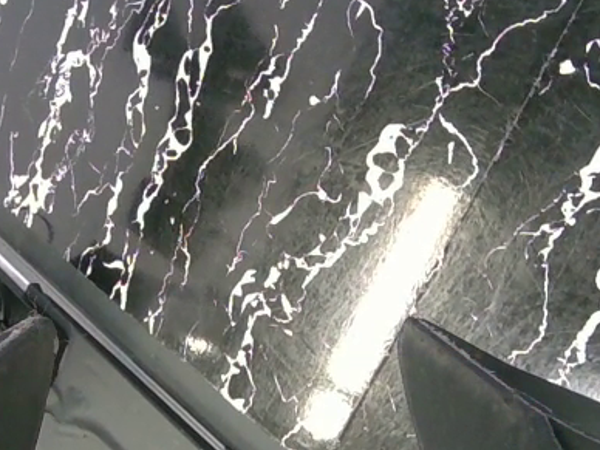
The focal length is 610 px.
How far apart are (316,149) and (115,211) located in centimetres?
17.8

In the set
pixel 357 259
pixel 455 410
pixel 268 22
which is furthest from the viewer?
pixel 268 22

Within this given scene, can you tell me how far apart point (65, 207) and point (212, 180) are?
158mm

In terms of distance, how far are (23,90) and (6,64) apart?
0.042 metres

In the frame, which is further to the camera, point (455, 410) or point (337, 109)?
point (337, 109)

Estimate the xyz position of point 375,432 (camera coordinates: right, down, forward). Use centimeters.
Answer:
(4.1, 11.6, 33.9)

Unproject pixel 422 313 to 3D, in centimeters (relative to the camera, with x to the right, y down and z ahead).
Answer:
(6.5, 4.7, 33.0)

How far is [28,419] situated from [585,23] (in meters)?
0.294

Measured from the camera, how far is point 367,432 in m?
0.342

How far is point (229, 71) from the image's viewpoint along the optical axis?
0.407 meters

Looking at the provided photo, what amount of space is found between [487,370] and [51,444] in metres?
0.461

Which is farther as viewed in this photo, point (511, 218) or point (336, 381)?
point (336, 381)

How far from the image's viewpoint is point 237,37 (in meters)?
0.406

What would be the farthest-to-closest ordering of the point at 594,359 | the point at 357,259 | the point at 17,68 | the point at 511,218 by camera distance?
the point at 17,68
the point at 357,259
the point at 511,218
the point at 594,359

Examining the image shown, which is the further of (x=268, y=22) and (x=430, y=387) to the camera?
(x=268, y=22)

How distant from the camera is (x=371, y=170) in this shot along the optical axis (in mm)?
350

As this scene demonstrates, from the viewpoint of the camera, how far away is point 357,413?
1.133 feet

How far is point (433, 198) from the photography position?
332 millimetres

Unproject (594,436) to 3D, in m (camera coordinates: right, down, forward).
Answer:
(0.037, 0.027, 0.080)

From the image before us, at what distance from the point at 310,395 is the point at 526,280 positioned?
13.9 centimetres

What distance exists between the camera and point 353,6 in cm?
36.3

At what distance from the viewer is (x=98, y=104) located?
1.557ft

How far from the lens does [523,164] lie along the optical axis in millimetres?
310
